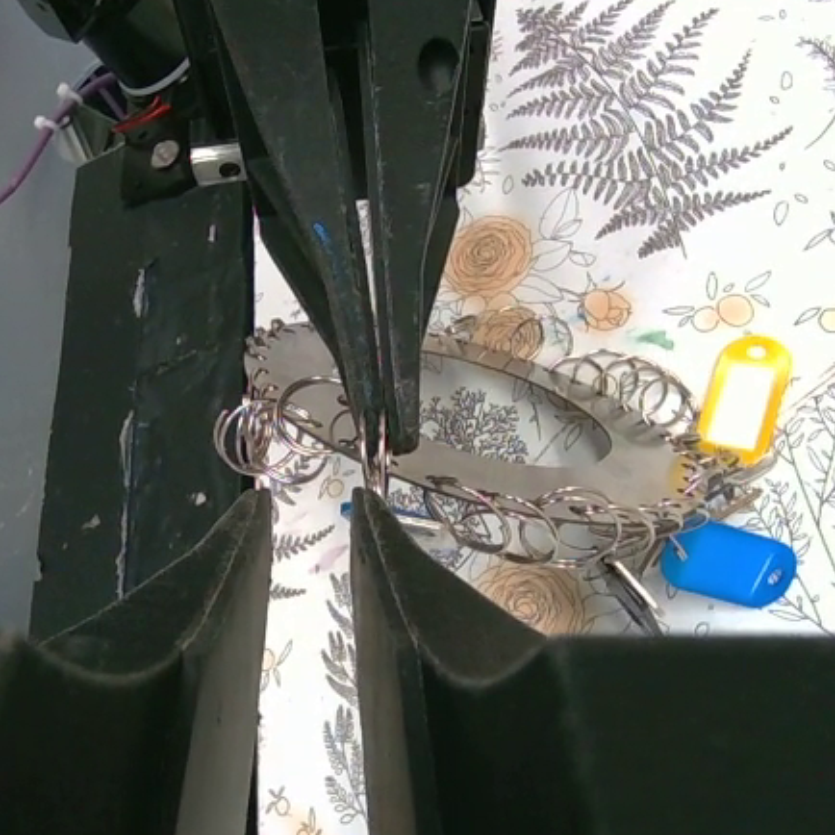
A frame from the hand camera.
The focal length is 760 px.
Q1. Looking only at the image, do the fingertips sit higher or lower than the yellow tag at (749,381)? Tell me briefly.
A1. In the image, the fingertips appear lower than the yellow tag at (749,381).

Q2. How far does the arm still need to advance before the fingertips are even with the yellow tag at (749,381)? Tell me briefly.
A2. Around 0.088 meters to go.

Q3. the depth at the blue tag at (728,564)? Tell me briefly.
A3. Depth: 0.221 meters.

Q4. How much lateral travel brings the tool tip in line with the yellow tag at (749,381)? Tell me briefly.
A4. It's 0.146 meters to the right.

